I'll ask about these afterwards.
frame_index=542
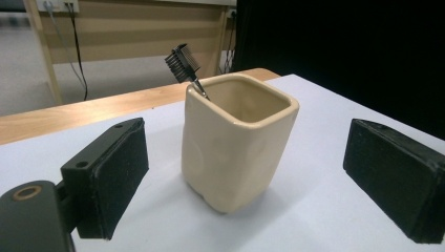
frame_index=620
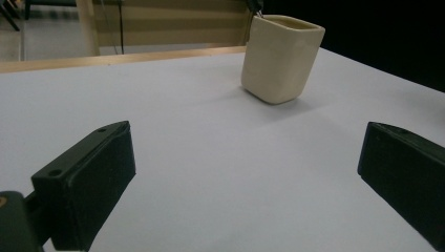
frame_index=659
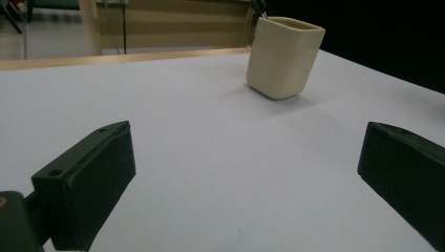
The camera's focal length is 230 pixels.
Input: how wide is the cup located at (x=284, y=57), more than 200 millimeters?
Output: Nope.
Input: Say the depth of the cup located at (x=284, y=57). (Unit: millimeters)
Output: 316 millimeters.
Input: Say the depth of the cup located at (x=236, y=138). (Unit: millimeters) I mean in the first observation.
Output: 167 millimeters.
